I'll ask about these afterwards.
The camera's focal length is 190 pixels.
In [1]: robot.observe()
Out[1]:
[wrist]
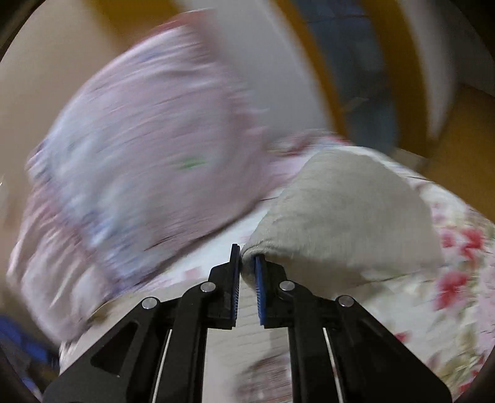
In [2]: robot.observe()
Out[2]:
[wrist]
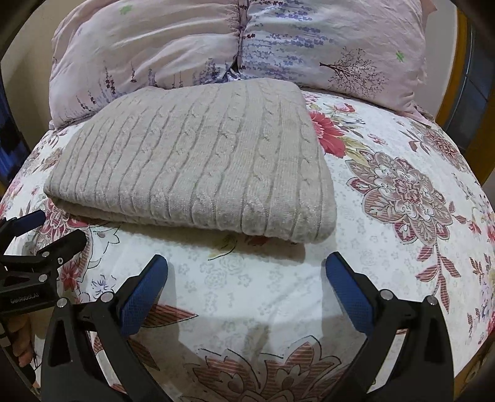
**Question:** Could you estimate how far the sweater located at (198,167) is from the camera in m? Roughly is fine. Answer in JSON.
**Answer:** {"answer_m": 0.10}

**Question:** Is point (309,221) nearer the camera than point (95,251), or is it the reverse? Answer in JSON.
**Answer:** {"answer": "point (309,221)"}

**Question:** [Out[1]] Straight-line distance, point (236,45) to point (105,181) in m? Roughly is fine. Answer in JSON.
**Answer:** {"answer_m": 0.41}

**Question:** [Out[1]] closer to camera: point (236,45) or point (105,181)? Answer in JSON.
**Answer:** {"answer": "point (105,181)"}

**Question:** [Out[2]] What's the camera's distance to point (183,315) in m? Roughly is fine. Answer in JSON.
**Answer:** {"answer_m": 0.09}

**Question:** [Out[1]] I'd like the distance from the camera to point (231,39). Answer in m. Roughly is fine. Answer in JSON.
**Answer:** {"answer_m": 0.33}

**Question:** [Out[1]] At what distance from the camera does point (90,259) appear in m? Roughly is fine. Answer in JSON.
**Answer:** {"answer_m": 0.30}

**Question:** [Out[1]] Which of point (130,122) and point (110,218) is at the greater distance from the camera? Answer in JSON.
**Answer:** {"answer": "point (110,218)"}

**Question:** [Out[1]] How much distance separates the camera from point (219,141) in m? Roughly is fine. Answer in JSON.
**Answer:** {"answer_m": 0.29}

